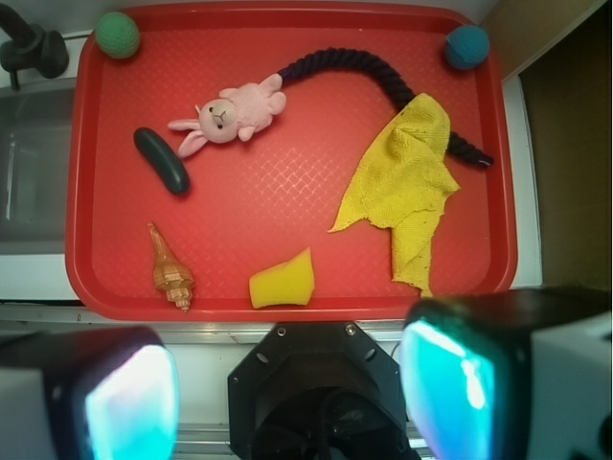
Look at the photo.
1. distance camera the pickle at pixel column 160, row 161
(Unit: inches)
10.5 in
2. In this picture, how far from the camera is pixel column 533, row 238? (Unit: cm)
29.4 cm
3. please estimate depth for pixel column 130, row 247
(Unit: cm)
28.0 cm
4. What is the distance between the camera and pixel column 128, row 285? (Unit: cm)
27.8 cm
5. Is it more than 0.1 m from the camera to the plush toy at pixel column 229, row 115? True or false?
True
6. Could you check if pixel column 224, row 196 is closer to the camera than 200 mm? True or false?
False
